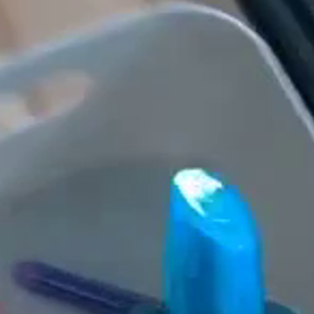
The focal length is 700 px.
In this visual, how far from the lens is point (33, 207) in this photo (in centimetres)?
23.7

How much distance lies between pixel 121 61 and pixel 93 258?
74mm

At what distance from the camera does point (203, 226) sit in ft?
0.279

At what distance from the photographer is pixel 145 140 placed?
233 mm

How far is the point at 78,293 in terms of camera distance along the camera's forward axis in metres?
0.225

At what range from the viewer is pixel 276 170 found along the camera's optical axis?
0.200 metres

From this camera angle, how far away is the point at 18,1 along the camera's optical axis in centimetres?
27.6

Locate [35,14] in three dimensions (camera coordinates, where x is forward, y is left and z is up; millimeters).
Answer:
(274, 47, 55)

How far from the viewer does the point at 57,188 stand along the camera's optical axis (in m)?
0.239

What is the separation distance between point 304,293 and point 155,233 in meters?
0.054

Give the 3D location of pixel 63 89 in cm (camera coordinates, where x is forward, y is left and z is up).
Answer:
(26.1, 3.5, 2.5)

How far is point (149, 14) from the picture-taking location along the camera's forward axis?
180 mm

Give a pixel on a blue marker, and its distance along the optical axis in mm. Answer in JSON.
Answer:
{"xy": [209, 289], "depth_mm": 85}
